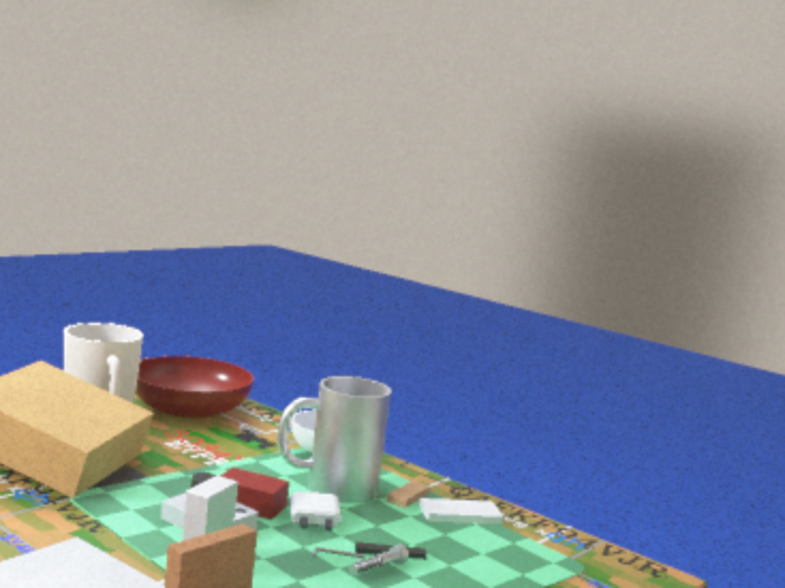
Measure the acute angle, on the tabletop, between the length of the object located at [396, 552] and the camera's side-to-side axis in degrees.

46 degrees

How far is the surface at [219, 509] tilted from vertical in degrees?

0 degrees

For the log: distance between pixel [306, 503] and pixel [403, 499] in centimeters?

10.4 cm

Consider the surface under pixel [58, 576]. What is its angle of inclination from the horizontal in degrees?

0 degrees

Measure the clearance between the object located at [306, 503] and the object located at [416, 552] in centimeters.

2.5 cm

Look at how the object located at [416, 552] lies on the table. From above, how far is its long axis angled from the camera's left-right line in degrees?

5 degrees

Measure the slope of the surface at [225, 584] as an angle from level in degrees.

90 degrees

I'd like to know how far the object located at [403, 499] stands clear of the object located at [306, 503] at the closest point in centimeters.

5.6 cm

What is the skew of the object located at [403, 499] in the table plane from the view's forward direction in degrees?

28 degrees

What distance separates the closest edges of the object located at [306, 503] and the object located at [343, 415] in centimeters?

1.5 cm

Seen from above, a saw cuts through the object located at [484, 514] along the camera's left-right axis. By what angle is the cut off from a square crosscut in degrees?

77 degrees

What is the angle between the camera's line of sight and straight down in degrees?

80 degrees

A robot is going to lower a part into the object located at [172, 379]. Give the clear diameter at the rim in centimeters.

14.2 cm

